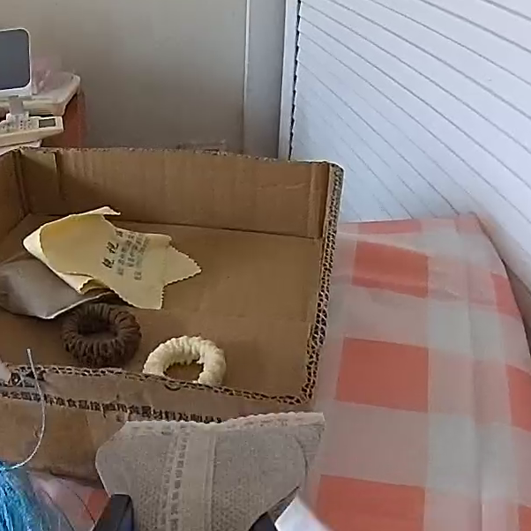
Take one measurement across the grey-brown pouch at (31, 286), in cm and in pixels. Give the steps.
Real size ≈ 3.6 cm
Endpoints: (15, 314), (44, 265)
Size in the image = sqrt((44 - 15)^2 + (314 - 265)^2) = 57 px
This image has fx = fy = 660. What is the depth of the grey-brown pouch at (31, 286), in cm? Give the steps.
Distance = focal length * real size / size in the image = 660 * 3.6 / 57 = 41.7 cm
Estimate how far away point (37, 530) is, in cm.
27.6
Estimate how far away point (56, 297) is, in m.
0.388
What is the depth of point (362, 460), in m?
0.336
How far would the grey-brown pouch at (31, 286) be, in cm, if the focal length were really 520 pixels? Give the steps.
Distance = focal length * real size / size in the image = 520 * 3.6 / 57 = 32.8 cm
